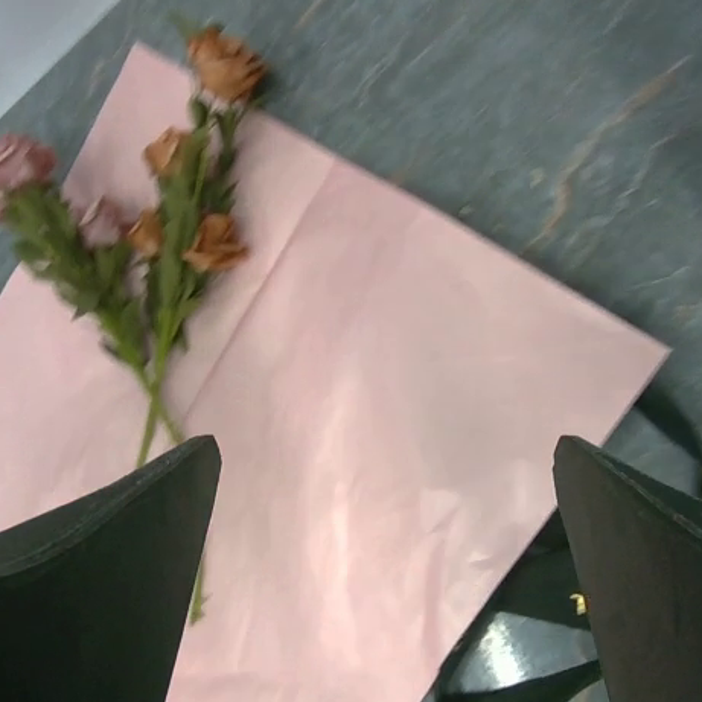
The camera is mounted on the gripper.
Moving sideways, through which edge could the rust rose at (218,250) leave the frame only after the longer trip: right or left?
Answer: right
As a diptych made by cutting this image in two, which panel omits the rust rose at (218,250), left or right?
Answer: right
